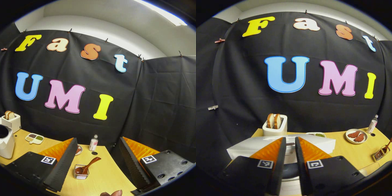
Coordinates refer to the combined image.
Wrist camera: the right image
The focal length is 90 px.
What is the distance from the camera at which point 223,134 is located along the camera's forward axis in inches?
21.80

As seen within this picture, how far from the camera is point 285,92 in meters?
0.636

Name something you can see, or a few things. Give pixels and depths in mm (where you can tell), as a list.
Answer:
- toaster [275,133]: 405 mm
- spoon [390,141]

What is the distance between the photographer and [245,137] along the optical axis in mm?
696

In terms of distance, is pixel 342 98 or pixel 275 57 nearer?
pixel 275 57

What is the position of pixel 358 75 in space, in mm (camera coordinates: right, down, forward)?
(576, -232, 583)

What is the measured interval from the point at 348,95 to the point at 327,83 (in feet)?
0.758

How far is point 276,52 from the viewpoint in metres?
0.563

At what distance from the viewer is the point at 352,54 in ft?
1.769

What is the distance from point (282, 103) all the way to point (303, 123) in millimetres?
255

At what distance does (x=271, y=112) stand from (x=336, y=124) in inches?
23.17

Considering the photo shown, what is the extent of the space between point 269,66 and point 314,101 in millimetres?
448

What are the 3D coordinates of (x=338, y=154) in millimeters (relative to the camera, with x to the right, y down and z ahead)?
(272, 380, 358)

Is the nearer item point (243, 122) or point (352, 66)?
point (352, 66)

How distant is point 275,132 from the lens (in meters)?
0.406

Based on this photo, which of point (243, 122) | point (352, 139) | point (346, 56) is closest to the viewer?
point (352, 139)

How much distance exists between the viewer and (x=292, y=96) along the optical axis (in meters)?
0.644

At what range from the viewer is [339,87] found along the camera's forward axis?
0.622 metres
